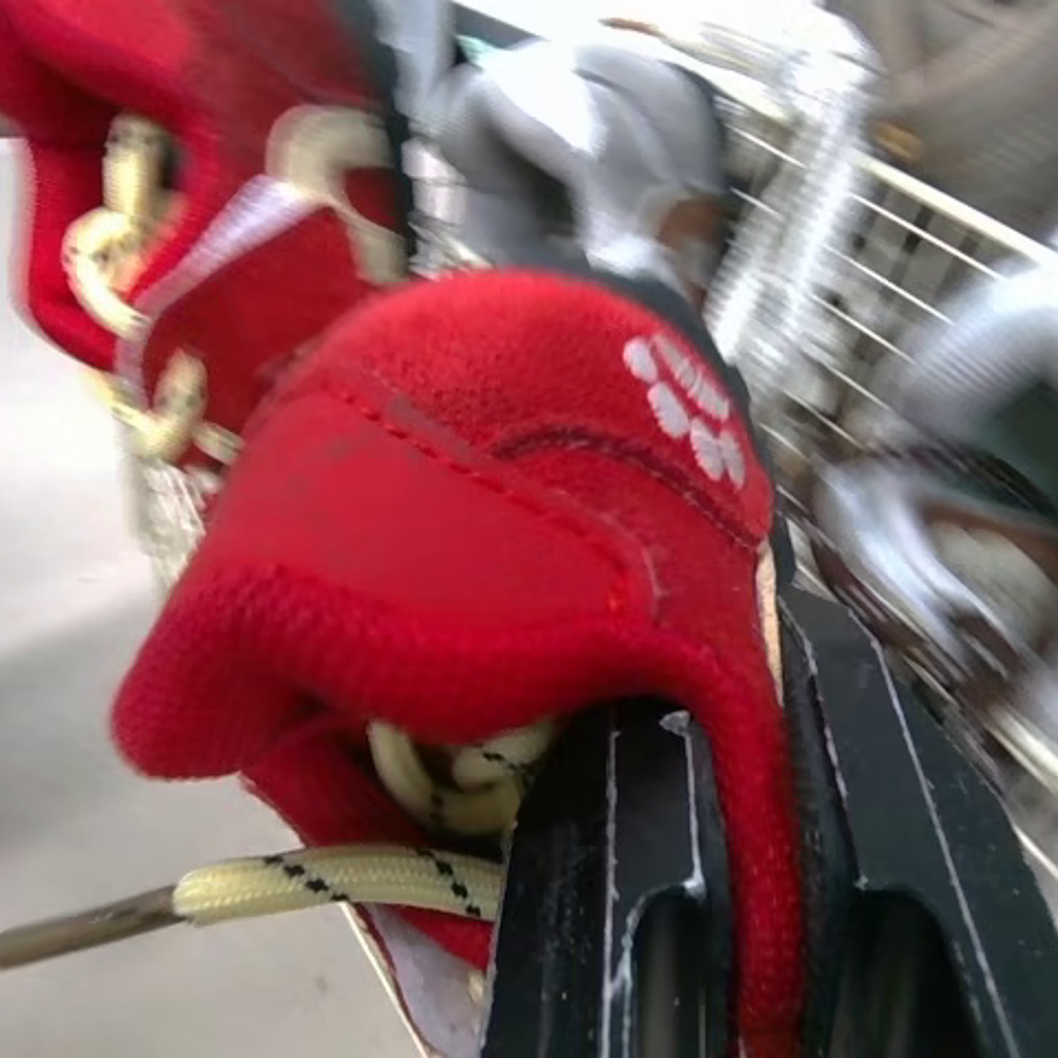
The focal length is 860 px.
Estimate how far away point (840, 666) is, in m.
0.08
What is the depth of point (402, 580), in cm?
5.7
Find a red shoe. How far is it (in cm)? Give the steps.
Pixel: (212, 265)
Opposite edges: (30, 233), (407, 202)
Size in the image = sqrt((407 - 30)**2 + (233 - 202)**2) = 378 px
Real size ~ 6.9 cm
Depth = focal length * real size / size in the image = 860 * 6.9 / 378 = 15.7 cm
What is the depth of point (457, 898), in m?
0.08
